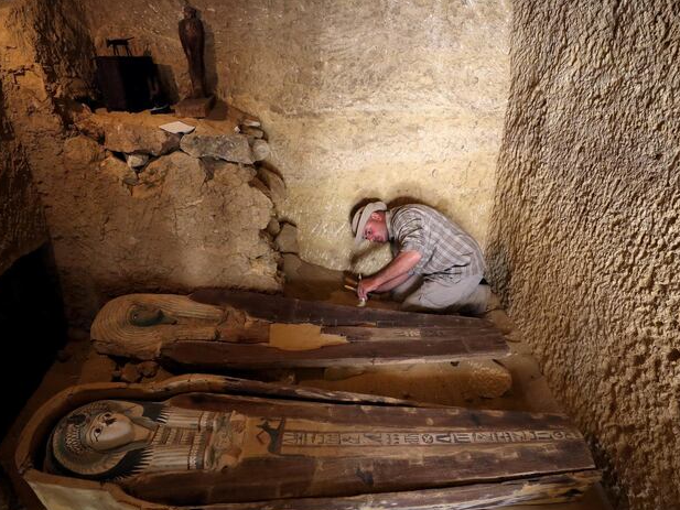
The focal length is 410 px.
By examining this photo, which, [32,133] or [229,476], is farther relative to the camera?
[32,133]

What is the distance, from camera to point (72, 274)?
3.13 metres

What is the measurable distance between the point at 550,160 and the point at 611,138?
23.1 inches

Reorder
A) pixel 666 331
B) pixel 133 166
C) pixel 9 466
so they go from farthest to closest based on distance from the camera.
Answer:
pixel 133 166 → pixel 9 466 → pixel 666 331

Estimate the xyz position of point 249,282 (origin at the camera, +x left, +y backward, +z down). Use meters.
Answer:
(0.75, -3.42, 0.23)

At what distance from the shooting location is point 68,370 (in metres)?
3.02

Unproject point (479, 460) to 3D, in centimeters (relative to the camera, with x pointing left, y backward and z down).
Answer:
(-74, -218, 109)

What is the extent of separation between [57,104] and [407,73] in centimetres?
258

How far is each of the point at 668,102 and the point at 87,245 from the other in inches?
143

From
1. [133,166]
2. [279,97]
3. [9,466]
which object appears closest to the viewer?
[9,466]

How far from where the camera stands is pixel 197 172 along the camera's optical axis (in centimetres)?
308

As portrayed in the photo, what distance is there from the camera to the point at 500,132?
361 centimetres

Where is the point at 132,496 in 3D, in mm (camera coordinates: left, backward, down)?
(951, -1881, 1108)

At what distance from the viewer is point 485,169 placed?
3.76 meters

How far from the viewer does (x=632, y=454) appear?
209cm

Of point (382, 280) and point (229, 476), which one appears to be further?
point (382, 280)

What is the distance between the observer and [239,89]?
142 inches

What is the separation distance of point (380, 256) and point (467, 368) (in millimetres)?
1396

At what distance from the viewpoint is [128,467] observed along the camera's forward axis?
1.96m

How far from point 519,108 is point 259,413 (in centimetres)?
295

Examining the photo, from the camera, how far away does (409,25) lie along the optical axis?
3297 mm

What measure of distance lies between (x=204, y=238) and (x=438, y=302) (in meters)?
1.99
